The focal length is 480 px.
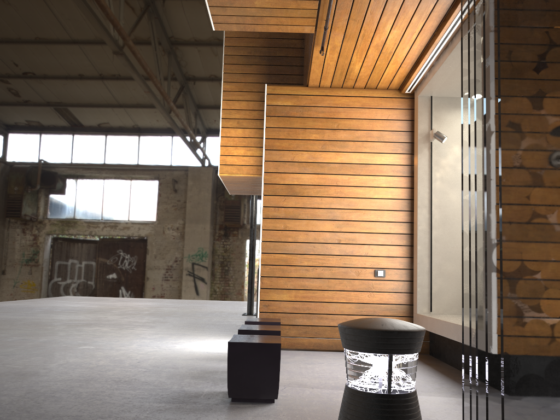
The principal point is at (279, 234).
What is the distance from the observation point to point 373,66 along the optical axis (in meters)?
5.11

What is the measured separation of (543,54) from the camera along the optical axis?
1090 millimetres

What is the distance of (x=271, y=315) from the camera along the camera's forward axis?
5473 millimetres

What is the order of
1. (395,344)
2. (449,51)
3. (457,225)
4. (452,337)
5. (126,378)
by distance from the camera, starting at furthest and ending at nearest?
(457,225), (449,51), (452,337), (126,378), (395,344)

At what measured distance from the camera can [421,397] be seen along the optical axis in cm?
343

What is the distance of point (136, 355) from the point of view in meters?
4.80

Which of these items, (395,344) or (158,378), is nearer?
(395,344)

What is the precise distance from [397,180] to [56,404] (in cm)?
415

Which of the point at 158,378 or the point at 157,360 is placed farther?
the point at 157,360

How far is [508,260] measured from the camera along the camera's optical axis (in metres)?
1.05

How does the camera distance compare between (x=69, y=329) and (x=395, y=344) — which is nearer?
(x=395, y=344)

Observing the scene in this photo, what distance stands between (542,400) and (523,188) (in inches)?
17.8

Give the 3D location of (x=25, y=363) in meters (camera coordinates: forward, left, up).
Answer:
(4.21, 2.21, -1.13)

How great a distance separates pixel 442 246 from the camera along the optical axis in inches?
211

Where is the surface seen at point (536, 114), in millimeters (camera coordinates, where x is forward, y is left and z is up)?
(1077, -570, 266)

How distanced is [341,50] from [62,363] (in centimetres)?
392

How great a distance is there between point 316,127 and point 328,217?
108 centimetres

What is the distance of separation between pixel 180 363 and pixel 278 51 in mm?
4670

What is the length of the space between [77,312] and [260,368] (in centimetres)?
769

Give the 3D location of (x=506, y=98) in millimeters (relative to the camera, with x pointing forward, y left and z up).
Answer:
(1080, -505, 302)

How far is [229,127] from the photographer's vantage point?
22.6ft

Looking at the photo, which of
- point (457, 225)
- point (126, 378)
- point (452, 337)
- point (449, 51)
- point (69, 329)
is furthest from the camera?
point (69, 329)

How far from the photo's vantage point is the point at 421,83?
17.7 ft
